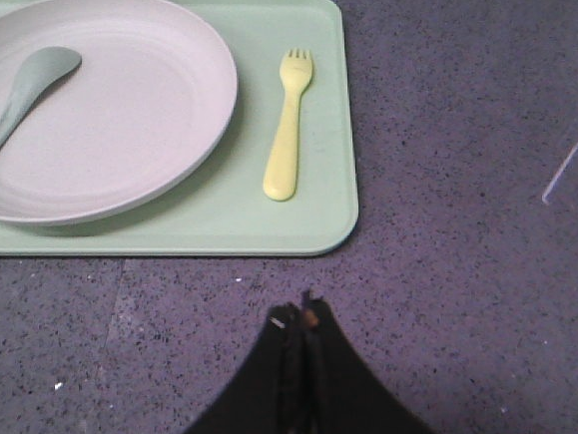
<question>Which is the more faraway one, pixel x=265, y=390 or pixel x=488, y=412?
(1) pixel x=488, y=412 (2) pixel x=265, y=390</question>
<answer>1</answer>
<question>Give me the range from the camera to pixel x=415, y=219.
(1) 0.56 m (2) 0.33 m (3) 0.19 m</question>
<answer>2</answer>
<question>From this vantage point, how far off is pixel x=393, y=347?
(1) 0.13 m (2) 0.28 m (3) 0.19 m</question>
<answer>2</answer>
